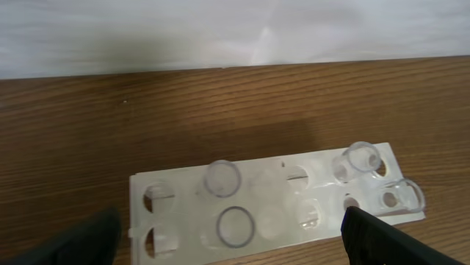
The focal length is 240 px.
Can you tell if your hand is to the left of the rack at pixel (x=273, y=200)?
yes
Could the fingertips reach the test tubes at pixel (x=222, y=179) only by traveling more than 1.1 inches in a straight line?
yes
